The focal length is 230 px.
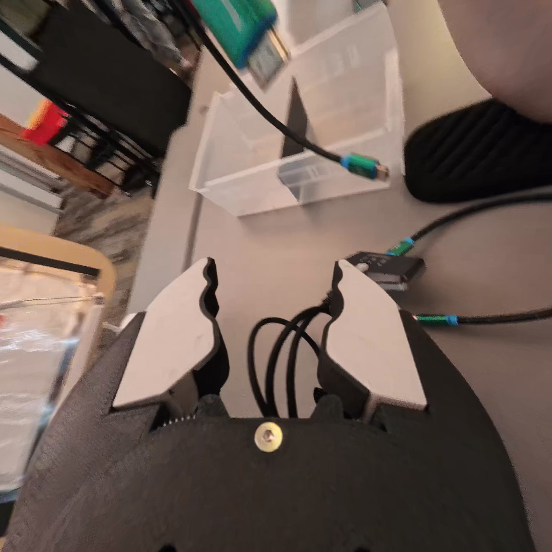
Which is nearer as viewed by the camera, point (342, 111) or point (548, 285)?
point (548, 285)

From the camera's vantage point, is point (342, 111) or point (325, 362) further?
point (342, 111)

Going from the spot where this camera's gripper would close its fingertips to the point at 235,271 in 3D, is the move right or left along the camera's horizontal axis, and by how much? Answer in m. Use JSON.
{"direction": "left", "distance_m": 0.070}

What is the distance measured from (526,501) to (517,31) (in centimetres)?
35.4

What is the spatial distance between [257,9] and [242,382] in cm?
35.9

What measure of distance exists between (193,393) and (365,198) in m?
0.34

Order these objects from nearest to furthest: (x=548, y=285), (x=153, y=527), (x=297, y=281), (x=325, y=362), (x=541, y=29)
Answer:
1. (x=153, y=527)
2. (x=325, y=362)
3. (x=541, y=29)
4. (x=548, y=285)
5. (x=297, y=281)

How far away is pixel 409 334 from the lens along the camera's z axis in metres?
0.08

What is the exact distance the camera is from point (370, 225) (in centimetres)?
31.3

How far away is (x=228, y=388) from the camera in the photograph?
33.2cm

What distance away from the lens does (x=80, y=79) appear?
66.6 cm

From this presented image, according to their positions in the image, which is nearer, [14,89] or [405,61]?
[405,61]

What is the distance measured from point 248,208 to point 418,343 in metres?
0.37

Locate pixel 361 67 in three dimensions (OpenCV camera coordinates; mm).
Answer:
(129, -316, 350)

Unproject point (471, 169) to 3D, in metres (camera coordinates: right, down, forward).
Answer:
(0.219, -0.120, 0.260)

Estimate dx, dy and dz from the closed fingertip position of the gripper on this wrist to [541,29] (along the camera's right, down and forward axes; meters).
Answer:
(0.188, -0.165, 0.020)

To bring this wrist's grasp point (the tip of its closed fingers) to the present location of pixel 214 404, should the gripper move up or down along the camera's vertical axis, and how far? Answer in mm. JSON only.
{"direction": "down", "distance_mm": 42}

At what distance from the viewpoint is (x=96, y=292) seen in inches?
12.52

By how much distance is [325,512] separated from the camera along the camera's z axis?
0.132 ft

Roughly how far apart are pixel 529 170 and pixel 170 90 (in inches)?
44.49

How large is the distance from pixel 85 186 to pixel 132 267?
1.32 meters

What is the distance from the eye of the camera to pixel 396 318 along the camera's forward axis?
0.280 feet

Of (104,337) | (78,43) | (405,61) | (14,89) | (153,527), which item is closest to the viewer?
(153,527)

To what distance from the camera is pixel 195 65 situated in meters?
2.66

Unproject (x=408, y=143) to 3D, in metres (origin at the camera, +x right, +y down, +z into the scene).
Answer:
(0.176, -0.176, 0.308)

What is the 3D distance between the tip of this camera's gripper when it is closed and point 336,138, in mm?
349

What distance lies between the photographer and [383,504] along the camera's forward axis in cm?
4.1
